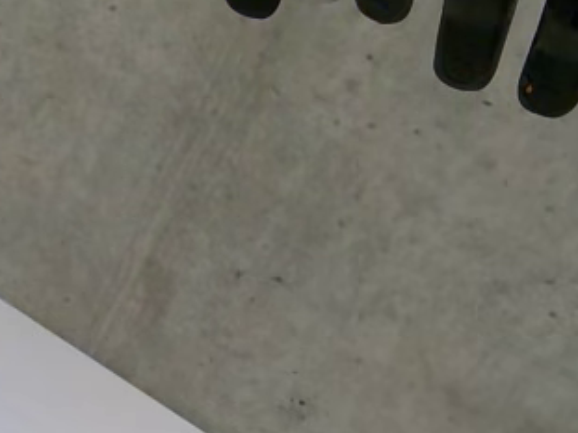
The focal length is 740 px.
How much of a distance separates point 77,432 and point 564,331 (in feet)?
1.37

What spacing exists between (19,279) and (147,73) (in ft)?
0.83

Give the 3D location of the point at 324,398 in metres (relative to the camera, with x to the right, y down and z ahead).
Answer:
(0.033, 0.171, 0.679)

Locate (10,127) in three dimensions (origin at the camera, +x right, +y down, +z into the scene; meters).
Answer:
(-0.290, -0.093, 0.757)

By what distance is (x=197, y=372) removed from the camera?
2.322 feet

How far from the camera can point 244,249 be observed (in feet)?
2.29

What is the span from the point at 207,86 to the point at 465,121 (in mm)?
239

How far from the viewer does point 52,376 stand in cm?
64.7

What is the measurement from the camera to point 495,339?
0.65m

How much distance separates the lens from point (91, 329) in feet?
2.41

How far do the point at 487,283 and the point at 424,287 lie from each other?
54 millimetres

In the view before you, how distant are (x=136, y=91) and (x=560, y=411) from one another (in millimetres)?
489

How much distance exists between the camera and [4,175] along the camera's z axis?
0.76 metres

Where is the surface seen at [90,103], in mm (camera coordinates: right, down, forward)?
(-199, -113, 737)

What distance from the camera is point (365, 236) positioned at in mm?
674

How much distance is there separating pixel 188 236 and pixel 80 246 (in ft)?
0.39

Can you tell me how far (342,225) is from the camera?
678 mm

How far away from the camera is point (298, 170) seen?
0.69 m
